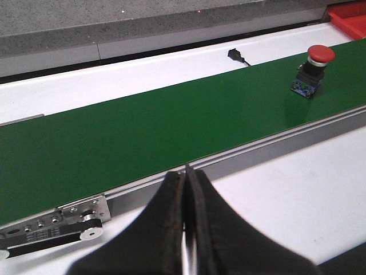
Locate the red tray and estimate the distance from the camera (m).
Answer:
(349,19), 0.764 m

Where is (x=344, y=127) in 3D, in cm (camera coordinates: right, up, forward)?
(27.4, -0.3, 47.9)

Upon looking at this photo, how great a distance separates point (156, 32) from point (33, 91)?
0.265 m

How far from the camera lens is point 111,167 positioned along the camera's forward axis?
35.1 centimetres

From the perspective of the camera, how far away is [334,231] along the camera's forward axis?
0.376 meters

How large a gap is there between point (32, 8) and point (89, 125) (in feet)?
1.027

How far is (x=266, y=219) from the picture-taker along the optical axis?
15.13 inches

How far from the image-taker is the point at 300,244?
364 mm

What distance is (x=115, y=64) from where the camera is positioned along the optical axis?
59.6 cm

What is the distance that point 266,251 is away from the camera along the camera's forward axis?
0.207ft

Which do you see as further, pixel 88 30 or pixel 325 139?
pixel 88 30

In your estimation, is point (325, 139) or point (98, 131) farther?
point (325, 139)

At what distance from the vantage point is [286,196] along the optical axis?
1.339 feet

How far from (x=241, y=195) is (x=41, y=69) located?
44.9 cm

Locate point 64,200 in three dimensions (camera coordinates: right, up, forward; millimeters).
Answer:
(-134, -85, 320)

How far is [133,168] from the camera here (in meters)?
0.352

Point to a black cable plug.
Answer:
(235, 55)

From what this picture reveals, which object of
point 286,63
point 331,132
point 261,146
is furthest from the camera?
point 286,63

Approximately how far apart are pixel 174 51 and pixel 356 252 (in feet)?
1.632
